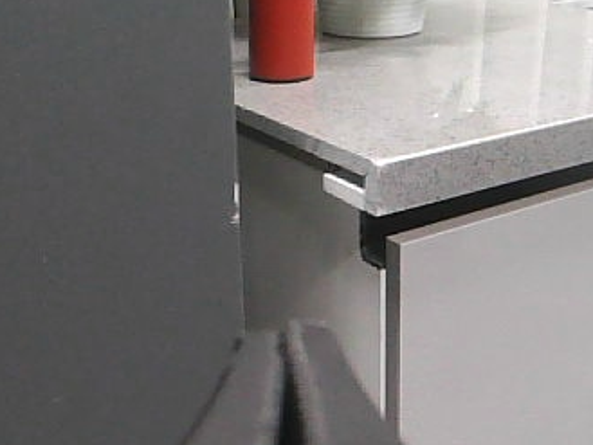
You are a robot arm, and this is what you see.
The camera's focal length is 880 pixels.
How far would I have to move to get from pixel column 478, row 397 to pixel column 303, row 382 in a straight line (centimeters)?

72.2 centimeters

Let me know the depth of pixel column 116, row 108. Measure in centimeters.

47.8 centimeters

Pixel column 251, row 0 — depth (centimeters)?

86.3 centimeters

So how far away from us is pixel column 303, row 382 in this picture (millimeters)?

95 millimeters

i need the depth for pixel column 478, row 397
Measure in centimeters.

78.7 centimeters

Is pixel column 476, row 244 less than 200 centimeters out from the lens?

yes

